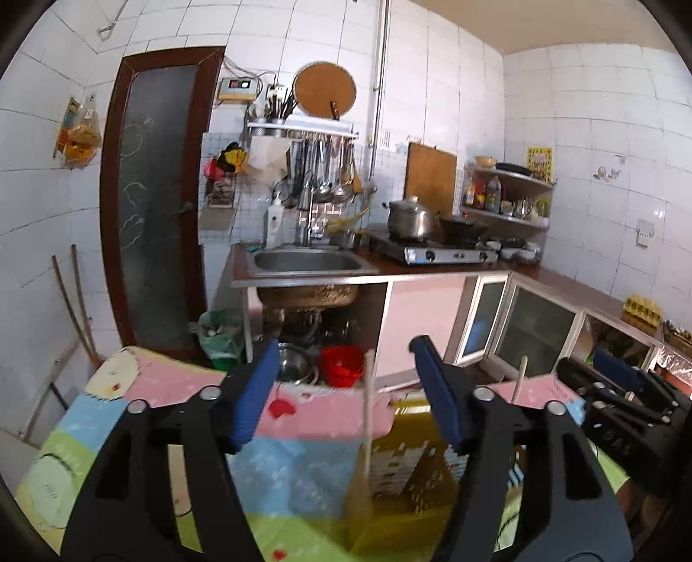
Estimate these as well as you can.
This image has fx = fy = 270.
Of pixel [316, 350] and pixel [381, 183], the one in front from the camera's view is pixel [316, 350].
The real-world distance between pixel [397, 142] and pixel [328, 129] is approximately 0.5 m.
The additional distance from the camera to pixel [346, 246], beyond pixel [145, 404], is 1.4 m.
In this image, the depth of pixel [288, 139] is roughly 1.2 m.
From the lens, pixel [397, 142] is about 1.5 m away.
